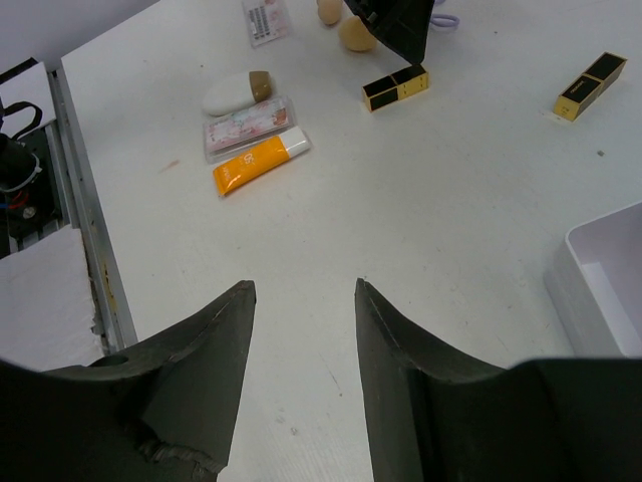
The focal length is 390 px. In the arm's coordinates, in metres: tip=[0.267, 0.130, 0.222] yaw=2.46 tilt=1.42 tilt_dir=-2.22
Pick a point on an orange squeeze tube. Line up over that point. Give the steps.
Orange squeeze tube: at (275, 151)
Going straight down, the gripper lands at: (366, 389)
Error right in the image ≈ -0.087 m
Error up in the image ≈ 0.258 m
Image right, in the arm's axes = (cos(yaw), sin(yaw)) = (cos(2.46), sin(2.46)) = (-0.777, 0.630)
Image up, in the arm's axes = (-sin(yaw), cos(yaw)) = (-0.630, -0.777)
Move = error right × image right + error up × image up = -0.087 × (-0.777, 0.630) + 0.258 × (-0.630, -0.777) = (-0.095, -0.255) m
Goal = tip + move = (0.267, 0.130) + (-0.095, -0.255) = (0.172, -0.125) m
Length of the move = √((-0.095)² + (-0.255)²) = 0.272 m
Lined up to begin with (within 0.02 m)? 0.272 ≥ 0.02, so no
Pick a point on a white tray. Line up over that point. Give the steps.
White tray: at (585, 288)
Going straight down, the gripper lands at: (366, 389)
Error right in the image ≈ 0.155 m
Error up in the image ≈ 0.045 m
Image right, in the arm's axes = (cos(yaw), sin(yaw)) = (cos(2.46), sin(2.46)) = (-0.777, 0.630)
Image up, in the arm's axes = (-sin(yaw), cos(yaw)) = (-0.630, -0.777)
Move = error right × image right + error up × image up = 0.155 × (-0.777, 0.630) + 0.045 × (-0.630, -0.777) = (-0.149, 0.063) m
Goal = tip + move = (0.267, 0.130) + (-0.149, 0.063) = (0.118, 0.193) m
Length of the move = √((-0.149)² + 0.063²) = 0.162 m
Lined up to begin with (within 0.02 m)? 0.162 ≥ 0.02, so no
